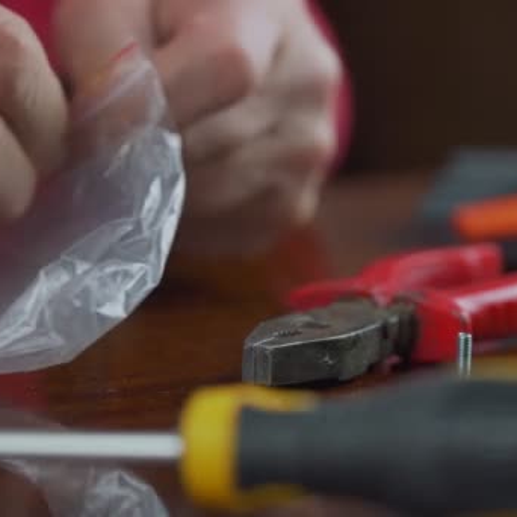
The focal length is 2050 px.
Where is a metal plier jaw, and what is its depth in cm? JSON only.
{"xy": [327, 342], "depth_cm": 57.3}
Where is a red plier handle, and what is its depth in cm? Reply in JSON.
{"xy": [405, 275], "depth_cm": 67.8}
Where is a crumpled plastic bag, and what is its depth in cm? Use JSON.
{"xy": [59, 251], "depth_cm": 65.6}
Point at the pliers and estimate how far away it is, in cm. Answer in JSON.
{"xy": [405, 313], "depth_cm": 60.7}
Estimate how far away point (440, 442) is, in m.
0.446
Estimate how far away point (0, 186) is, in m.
0.656
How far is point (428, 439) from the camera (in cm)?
44.7
